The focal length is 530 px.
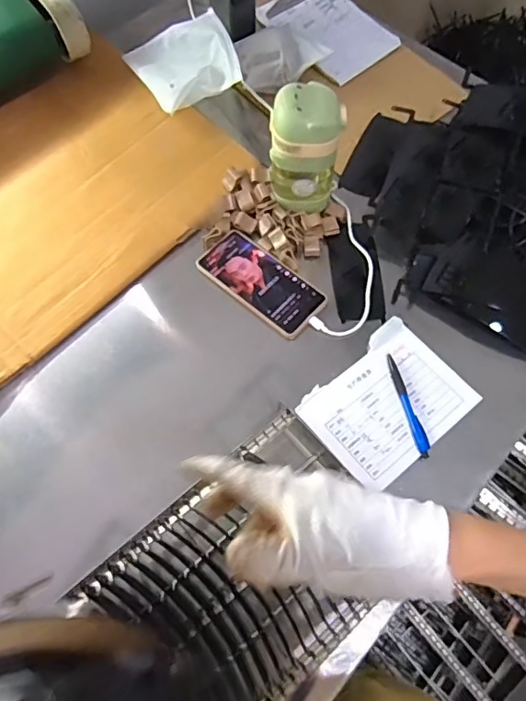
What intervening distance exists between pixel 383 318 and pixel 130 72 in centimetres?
50.8

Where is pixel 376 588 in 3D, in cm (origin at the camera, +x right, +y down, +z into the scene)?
(5.8, 12.2, 26.7)

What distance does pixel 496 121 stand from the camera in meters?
0.756

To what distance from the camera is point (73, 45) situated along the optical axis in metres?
0.742

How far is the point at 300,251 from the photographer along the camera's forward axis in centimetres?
68.6

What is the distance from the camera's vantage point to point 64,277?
2.219 feet

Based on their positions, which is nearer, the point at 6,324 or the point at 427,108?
the point at 6,324

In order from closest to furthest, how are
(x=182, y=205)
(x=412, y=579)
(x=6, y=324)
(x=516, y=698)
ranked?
(x=412, y=579) → (x=6, y=324) → (x=182, y=205) → (x=516, y=698)

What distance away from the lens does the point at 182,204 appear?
0.716m

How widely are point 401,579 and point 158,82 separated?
73.3 centimetres

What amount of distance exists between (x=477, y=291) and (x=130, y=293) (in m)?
0.456

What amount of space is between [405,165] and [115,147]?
0.413m

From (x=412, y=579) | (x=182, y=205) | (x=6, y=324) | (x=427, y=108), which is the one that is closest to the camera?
(x=412, y=579)

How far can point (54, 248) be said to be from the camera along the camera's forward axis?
0.694 meters

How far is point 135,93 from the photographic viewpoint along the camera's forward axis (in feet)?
2.499

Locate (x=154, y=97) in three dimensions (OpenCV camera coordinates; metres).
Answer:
(-0.152, -0.354, 0.757)

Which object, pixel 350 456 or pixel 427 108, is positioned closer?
pixel 350 456

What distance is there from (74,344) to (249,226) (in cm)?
26.5

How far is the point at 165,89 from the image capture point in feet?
2.485

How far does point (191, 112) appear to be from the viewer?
0.756 m

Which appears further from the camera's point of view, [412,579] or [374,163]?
[374,163]

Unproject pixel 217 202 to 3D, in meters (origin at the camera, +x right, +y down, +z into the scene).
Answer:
(-0.060, -0.196, 0.712)

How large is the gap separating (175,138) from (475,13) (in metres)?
1.564
